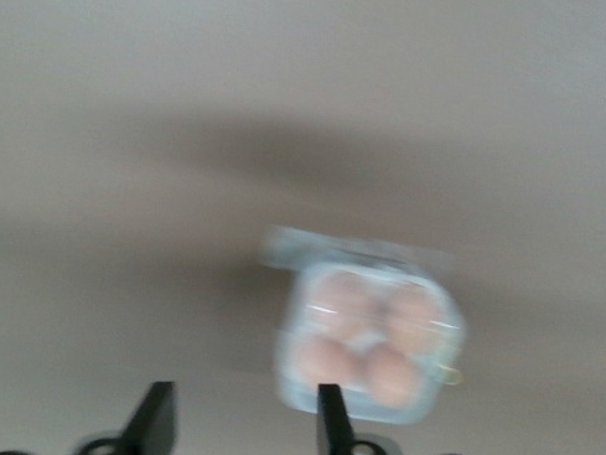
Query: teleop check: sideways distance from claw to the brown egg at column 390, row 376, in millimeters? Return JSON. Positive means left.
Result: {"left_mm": -92}
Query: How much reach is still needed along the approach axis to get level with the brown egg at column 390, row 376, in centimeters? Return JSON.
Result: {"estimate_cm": 17.1}
